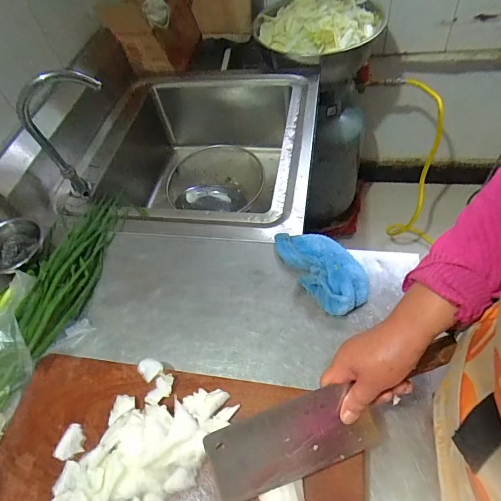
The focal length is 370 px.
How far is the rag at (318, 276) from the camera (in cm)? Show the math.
Opposite edges: (282, 233), (352, 311)
Actual span ≈ 17.5 cm
Span in pixels = √((352 - 282)² + (311 - 233)²) = 105 px
Distance from the camera = focal length × actual span / span in pixels = 370 × 17.5 / 105 = 61.7 cm
